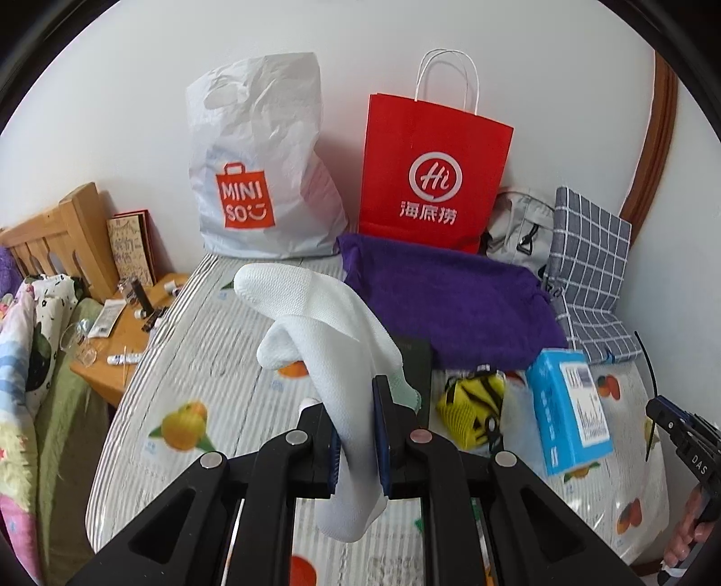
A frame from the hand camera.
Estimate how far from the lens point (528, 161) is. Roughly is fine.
Approximately 44 cm.
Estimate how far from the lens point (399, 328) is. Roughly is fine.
Approximately 37 cm.
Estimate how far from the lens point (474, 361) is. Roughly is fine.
Approximately 32 cm.
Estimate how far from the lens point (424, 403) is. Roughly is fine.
Approximately 24 cm.
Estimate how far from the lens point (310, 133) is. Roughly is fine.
Approximately 29 cm.
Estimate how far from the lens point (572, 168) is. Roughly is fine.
Approximately 42 cm.
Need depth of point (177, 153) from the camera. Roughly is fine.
Approximately 45 cm.
